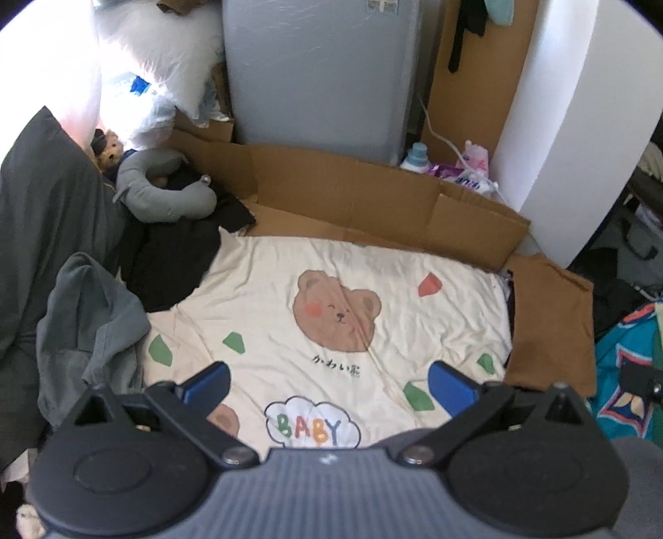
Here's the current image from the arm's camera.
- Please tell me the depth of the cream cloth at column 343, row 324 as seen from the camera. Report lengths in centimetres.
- 61.9 centimetres
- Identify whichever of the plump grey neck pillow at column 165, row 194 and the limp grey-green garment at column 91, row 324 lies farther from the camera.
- The plump grey neck pillow
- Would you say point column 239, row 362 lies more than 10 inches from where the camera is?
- Yes
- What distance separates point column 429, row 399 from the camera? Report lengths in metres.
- 0.537 metres
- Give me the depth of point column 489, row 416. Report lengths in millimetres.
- 71 millimetres
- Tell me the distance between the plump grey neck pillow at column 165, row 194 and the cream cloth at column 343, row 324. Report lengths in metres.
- 0.482 metres
